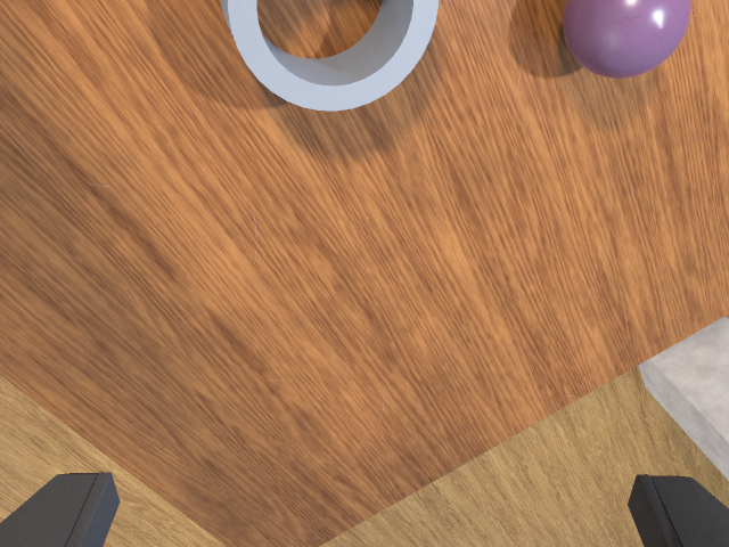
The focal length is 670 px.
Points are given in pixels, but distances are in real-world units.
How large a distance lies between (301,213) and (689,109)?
0.914 feet

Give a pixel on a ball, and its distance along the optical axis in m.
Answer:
(624, 33), 0.349 m

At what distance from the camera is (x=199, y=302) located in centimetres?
44.2

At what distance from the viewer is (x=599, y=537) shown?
225.9 cm

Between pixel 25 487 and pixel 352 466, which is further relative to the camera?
pixel 25 487

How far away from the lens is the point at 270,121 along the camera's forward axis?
15.25 inches

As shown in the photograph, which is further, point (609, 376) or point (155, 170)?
point (609, 376)

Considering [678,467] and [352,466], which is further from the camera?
[678,467]

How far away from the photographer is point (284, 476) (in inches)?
21.94

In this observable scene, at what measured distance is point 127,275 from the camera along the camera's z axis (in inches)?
16.40

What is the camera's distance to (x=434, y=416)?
0.567 m

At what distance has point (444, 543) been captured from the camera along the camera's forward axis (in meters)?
2.025

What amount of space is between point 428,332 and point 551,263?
0.107 metres

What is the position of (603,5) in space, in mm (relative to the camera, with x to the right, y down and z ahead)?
(125, -140, 349)

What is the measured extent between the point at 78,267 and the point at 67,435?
45.72 inches

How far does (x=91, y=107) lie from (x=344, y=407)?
0.292m

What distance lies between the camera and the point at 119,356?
44.8cm

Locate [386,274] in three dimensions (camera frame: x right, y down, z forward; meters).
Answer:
(0.016, 0.000, 0.471)
